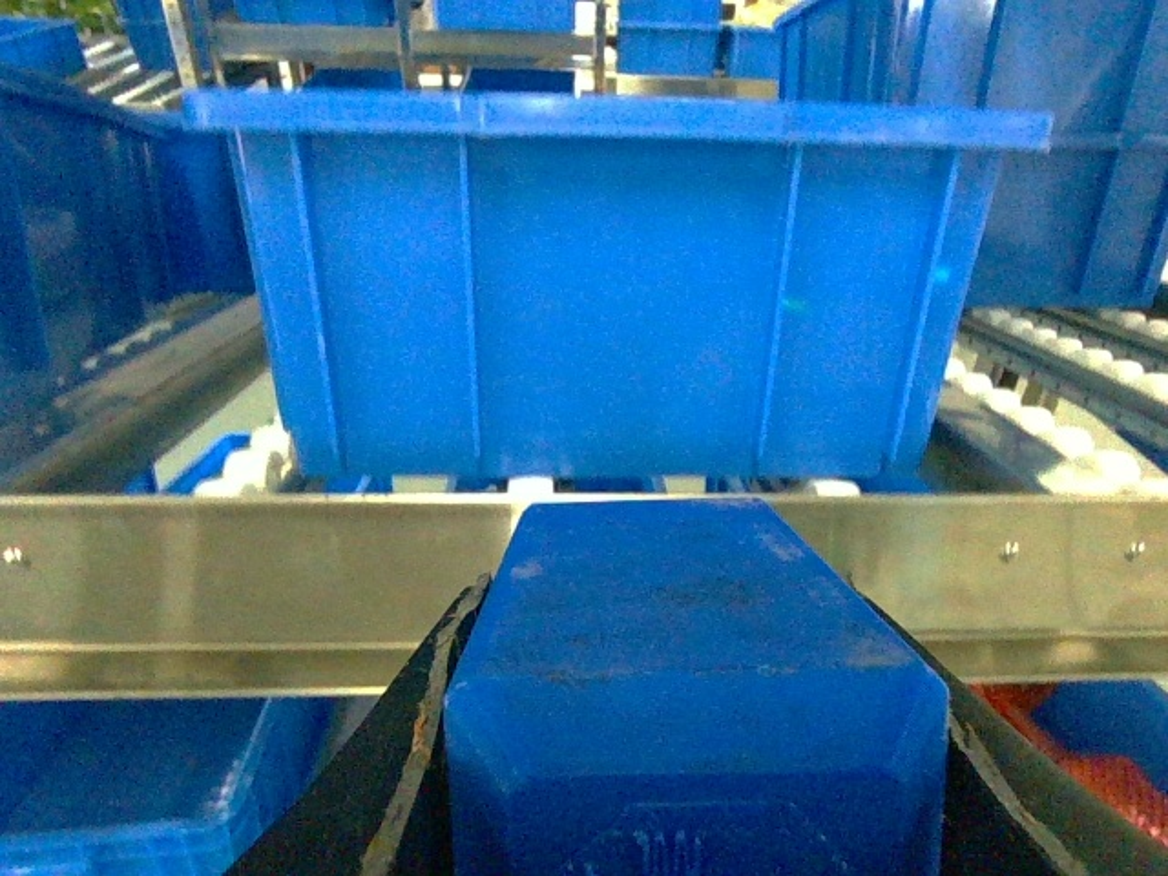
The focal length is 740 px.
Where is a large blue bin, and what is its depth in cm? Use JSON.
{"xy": [513, 283], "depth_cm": 32.0}
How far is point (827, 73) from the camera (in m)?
0.847
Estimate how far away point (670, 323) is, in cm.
33.2
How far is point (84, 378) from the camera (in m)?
0.477
